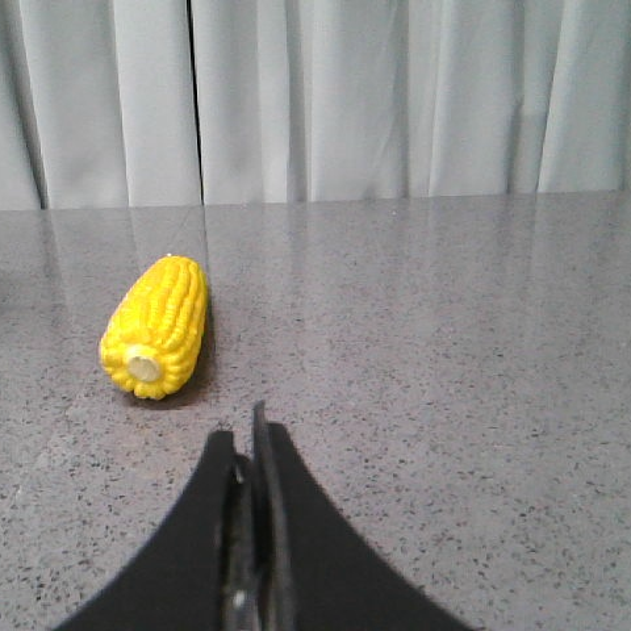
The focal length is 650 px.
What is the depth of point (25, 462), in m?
0.30
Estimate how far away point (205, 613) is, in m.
0.06
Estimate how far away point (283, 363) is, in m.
0.38
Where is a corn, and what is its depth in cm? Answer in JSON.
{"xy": [155, 326], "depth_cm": 33.2}
